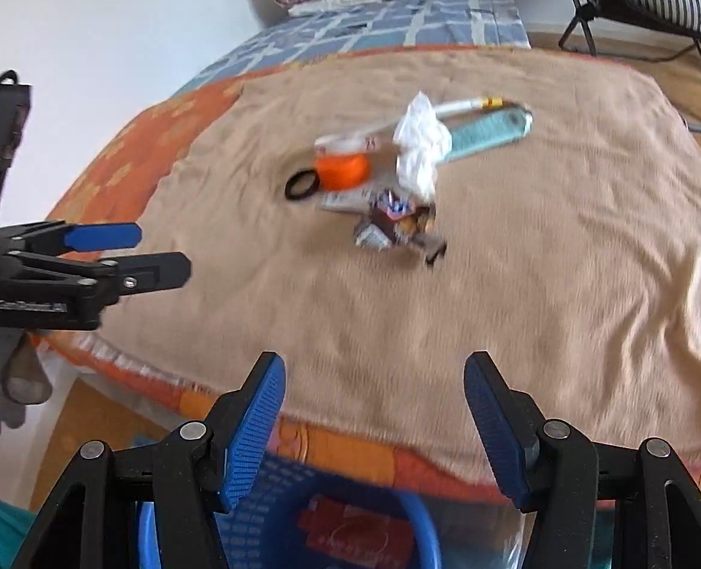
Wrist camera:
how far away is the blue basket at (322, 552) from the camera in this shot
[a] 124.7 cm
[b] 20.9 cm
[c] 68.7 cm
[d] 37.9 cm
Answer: d
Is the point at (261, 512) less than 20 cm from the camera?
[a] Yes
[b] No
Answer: b
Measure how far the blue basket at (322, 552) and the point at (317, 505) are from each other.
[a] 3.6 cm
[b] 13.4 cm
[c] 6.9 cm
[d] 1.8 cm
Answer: c
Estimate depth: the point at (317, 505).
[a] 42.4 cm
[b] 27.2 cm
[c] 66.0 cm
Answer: a
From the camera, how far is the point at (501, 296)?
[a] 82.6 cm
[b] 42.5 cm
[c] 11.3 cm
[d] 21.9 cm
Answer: d
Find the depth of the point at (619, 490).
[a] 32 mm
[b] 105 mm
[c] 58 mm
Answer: c
